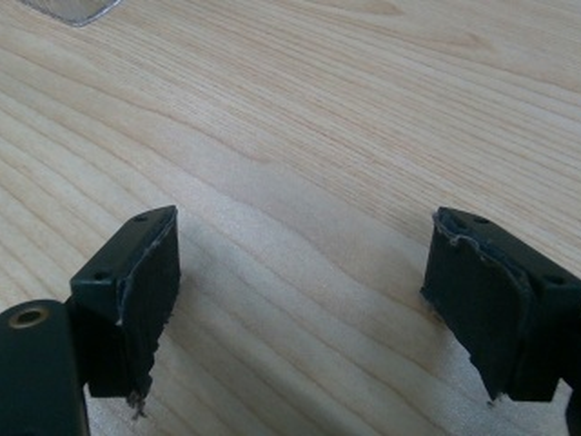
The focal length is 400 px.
the spot at pixel column 287, row 322 or the spot at pixel column 373, row 71 farther away: the spot at pixel column 373, row 71
the spot at pixel column 420, row 237 depth from viewpoint: 11 cm
the spot at pixel column 287, row 257 camera distance: 11 cm
the spot at pixel column 563, row 220 distance from viewpoint: 12 cm
camera-to-spot at pixel column 567, row 258 distance: 11 cm
the spot at pixel column 505, row 206 depth (from camera): 12 cm
